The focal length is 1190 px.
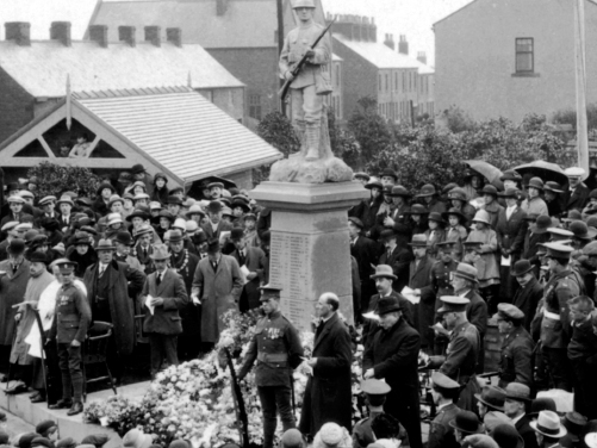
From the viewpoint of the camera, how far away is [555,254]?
11.9 metres

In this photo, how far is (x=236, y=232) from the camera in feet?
52.1

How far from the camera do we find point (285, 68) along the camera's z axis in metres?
14.1

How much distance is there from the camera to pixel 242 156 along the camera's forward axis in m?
29.1

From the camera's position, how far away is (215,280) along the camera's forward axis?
1464cm

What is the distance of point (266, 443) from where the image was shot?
11.4 m

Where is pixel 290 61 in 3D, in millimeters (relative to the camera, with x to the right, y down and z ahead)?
(-101, -1906, 14055)

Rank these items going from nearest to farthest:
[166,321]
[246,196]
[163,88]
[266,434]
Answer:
[266,434] < [166,321] < [246,196] < [163,88]

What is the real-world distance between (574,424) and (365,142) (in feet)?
138

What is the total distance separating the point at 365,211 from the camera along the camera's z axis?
1761cm

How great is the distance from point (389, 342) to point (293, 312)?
3446mm

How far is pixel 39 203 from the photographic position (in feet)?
66.8

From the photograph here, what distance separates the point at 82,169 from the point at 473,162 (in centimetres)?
896

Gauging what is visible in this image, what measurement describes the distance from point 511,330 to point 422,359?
237cm

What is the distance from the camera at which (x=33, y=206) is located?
19.6 meters

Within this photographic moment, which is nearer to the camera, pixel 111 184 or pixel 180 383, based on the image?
pixel 180 383

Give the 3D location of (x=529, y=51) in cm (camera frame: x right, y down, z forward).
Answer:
(891, -664, 4681)

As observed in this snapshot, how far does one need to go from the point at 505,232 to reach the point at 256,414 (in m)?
4.32

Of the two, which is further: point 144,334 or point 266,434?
point 144,334

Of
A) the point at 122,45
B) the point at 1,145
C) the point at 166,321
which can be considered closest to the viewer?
the point at 166,321

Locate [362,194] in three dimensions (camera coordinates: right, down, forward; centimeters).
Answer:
(76, -34, 1413)

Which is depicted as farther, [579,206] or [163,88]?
[163,88]

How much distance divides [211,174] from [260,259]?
34.2ft
